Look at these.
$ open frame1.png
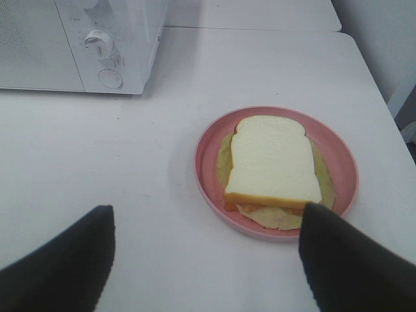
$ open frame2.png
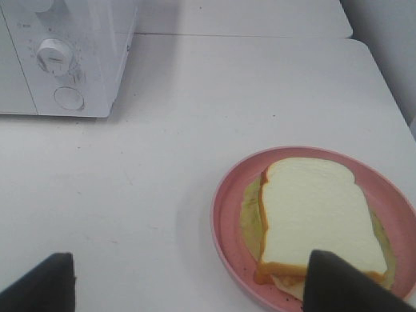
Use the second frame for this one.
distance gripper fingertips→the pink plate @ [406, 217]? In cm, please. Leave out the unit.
36.0
